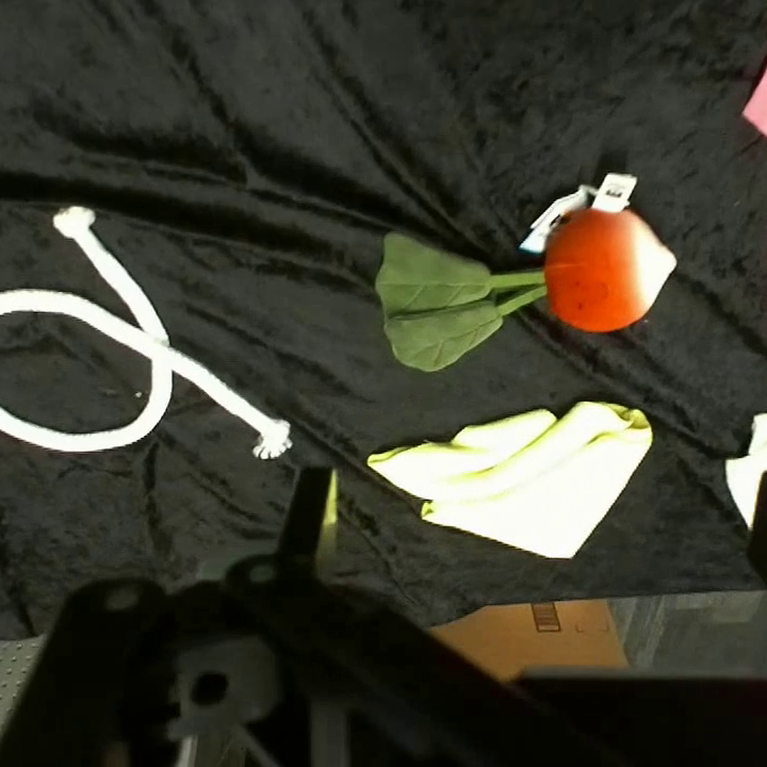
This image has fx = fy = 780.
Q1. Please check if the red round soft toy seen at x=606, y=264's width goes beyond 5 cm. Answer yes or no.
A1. yes

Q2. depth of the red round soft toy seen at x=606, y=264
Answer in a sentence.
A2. The camera is 49.4 cm from the red round soft toy seen at x=606, y=264.

